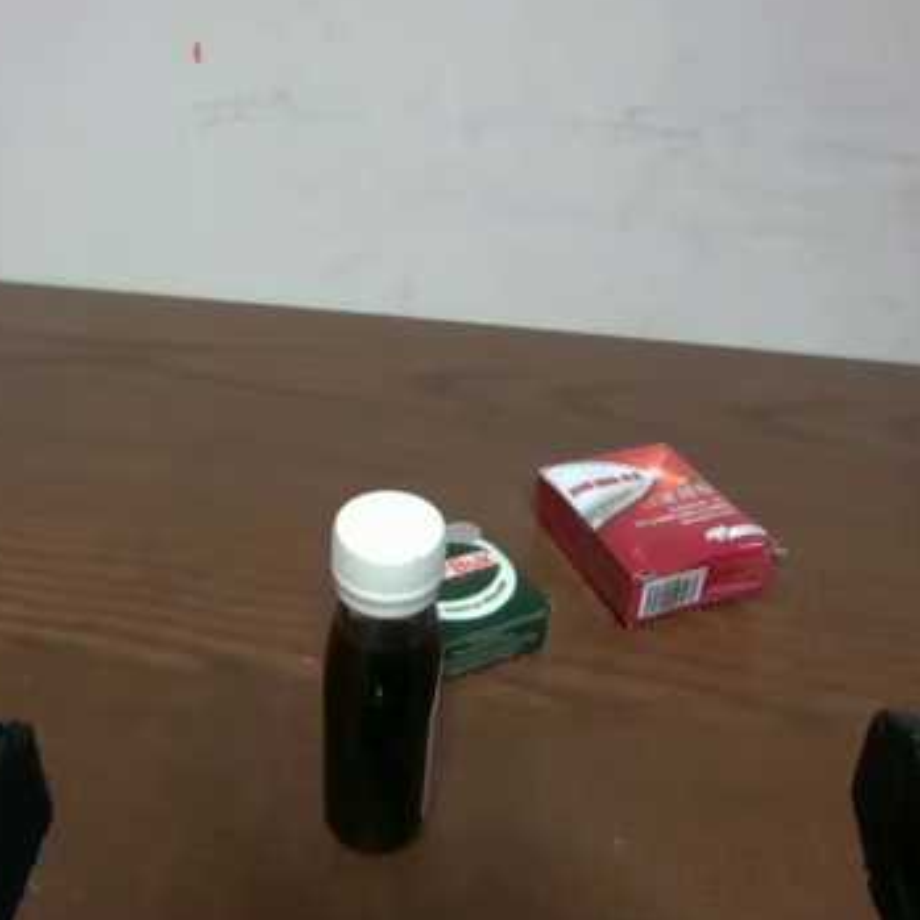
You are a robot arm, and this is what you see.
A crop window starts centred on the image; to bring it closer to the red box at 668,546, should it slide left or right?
Right.

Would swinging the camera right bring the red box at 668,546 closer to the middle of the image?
Yes.

